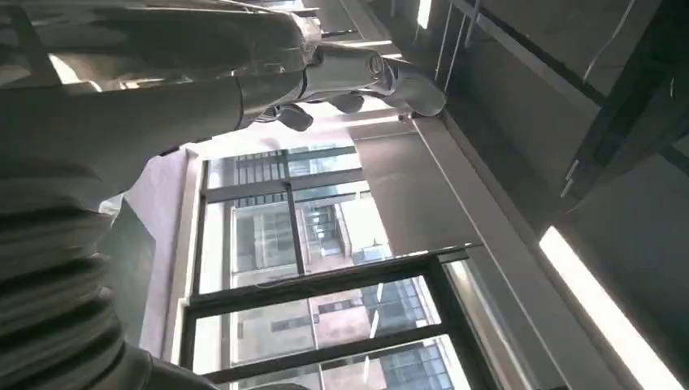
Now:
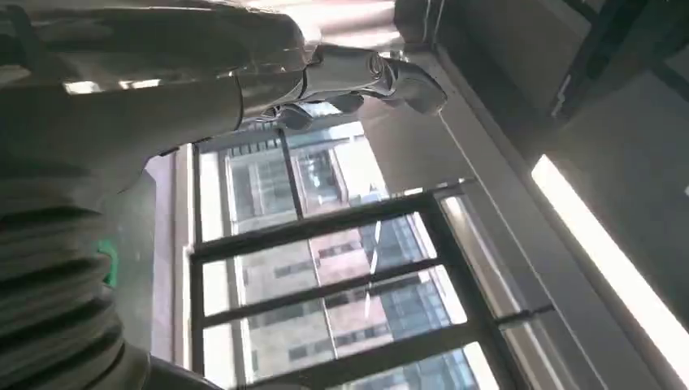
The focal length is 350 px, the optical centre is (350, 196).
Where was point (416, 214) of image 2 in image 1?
[420, 277]
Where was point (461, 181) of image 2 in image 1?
[466, 245]
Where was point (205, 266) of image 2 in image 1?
[198, 320]
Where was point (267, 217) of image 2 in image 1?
[268, 270]
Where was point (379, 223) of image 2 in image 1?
[382, 283]
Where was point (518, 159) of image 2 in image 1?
[526, 228]
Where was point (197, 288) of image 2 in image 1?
[187, 345]
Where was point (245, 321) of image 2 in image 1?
[236, 383]
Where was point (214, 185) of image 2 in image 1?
[217, 235]
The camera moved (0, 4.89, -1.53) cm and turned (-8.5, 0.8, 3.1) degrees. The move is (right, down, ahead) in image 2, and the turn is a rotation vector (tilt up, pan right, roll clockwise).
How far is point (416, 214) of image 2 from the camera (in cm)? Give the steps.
Match in image 1: (420, 277)
Lens distortion: small
Without the rotation = (420, 277) rotated by (8.5, -0.8, -3.1) degrees = (416, 220)
Shift in y = 220 - 214 = 6 px, too small to triangulate
Estimated depth: about 305.1 cm
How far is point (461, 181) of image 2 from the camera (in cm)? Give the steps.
Match in image 1: (466, 245)
Lens distortion: small
Without the rotation = (466, 245) rotated by (8.5, -0.8, -3.1) degrees = (461, 187)
Shift in y = 187 - 181 = 6 px, too small to triangulate
Estimated depth: about 307.6 cm
